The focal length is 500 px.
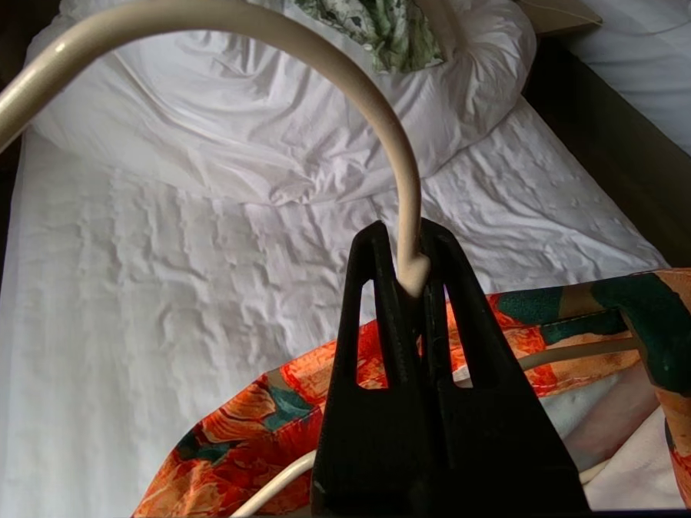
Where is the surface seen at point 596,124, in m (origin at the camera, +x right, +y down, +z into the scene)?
(0.946, -0.509, 1.865)

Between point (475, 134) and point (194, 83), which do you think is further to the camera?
point (475, 134)

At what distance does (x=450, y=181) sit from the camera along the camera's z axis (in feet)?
3.47

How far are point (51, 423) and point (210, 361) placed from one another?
249mm

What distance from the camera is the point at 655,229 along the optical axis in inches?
67.44

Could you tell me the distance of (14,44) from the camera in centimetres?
125.4

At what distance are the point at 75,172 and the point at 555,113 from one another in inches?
71.65

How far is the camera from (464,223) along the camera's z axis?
0.98m

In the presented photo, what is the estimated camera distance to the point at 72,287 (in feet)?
3.03

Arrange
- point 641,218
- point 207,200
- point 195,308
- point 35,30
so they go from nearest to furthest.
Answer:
point 195,308
point 207,200
point 35,30
point 641,218

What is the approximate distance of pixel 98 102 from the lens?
1.03m

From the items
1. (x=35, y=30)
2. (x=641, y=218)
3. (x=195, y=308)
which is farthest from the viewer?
(x=641, y=218)

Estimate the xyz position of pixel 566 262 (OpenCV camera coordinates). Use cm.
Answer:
(40.4, 0.6, 90.7)

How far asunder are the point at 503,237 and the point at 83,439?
2.587ft

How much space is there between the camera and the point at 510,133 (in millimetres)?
1139

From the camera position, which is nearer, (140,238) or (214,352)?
(214,352)

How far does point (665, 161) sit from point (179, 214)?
1.50m

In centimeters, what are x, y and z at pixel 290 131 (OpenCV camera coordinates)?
(-10.6, -24.1, 94.2)

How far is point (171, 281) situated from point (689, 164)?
1.52 metres

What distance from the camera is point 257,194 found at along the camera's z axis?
1017mm

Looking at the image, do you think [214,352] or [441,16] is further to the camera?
[441,16]

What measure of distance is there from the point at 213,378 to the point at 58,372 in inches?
10.10

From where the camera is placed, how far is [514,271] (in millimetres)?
901
